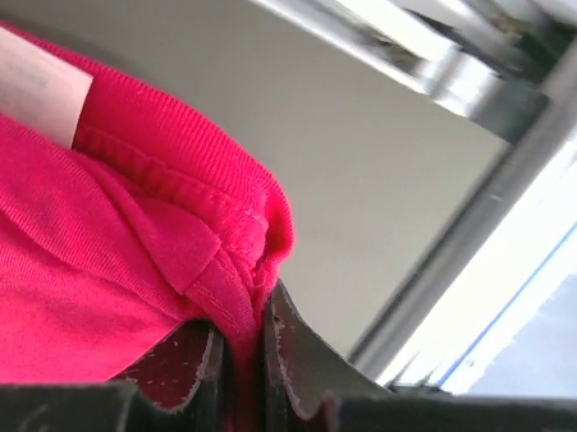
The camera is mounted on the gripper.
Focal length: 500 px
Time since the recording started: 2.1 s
Question: From where this photo was taken, how far away is the surface at (562, 72)?
Answer: about 25.3 cm

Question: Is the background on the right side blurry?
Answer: Yes, it is blurry.

Question: Depth-wise, the surface at (362, 97) or the surface at (375, 285): which comes first?
Answer: the surface at (362, 97)

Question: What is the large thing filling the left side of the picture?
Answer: A pinkish-red piece of cloth.

Question: Range to the red cloth located at (7, 242)?
Answer: about 11.5 cm

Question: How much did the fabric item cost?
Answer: Can't tell from the photo.

Question: What's the distance to the surface at (88, 90) from the camera position?
Answer: about 11.8 cm

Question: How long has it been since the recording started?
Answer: 2.1 s

